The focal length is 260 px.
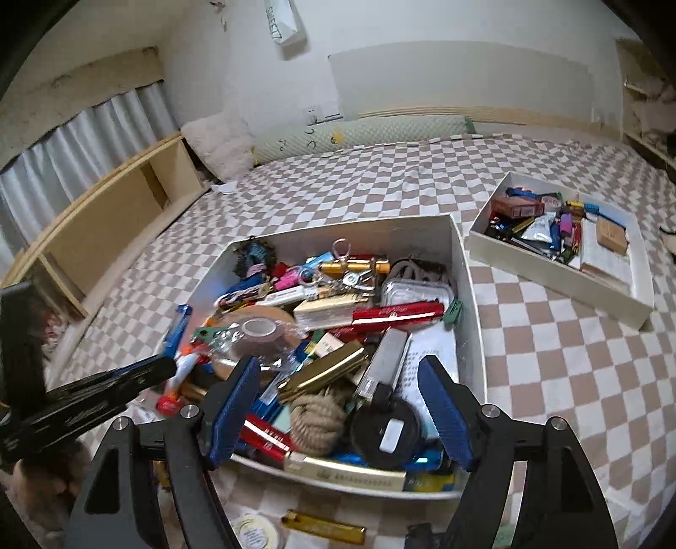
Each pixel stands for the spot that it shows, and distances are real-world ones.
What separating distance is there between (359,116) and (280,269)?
2.983 ft

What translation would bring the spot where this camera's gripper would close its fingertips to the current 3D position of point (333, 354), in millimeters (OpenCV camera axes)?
(-7, 10, 59)

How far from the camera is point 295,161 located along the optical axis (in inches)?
35.22

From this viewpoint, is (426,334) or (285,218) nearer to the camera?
(426,334)

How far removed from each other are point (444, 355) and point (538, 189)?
46.6 centimetres

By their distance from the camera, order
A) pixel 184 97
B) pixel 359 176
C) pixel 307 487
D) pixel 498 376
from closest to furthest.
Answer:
pixel 307 487 < pixel 498 376 < pixel 359 176 < pixel 184 97

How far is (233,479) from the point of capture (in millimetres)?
212

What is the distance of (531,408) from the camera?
0.616ft

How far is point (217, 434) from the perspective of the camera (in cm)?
6.8

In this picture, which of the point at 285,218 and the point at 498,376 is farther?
the point at 285,218

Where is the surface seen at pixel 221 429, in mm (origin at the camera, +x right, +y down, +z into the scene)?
(-39, 46, 71)

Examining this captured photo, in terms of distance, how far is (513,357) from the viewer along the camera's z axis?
0.23 metres

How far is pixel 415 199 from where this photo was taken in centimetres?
49.7

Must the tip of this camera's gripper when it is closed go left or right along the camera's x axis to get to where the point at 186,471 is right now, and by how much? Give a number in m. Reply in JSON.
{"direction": "left", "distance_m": 0.042}

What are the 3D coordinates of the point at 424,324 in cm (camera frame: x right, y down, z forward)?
(7.0, 2.9, 20.9)

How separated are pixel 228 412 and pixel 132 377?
0.12m

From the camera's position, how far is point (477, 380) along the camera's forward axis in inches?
5.52

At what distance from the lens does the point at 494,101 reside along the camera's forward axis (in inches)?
27.34

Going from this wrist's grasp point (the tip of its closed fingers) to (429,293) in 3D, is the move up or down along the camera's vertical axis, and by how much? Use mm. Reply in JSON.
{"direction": "up", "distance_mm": 34}

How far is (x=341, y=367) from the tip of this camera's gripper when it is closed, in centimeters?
5.1

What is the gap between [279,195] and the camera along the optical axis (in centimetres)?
71.3

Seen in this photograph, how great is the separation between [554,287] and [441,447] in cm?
27.8

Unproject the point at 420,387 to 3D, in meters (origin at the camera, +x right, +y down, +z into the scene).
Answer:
(0.037, 0.045, 0.112)

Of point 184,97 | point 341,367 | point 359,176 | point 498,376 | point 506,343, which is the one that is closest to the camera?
point 341,367

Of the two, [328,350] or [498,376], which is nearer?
[328,350]

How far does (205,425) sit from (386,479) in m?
0.12

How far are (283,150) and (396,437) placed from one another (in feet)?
3.52
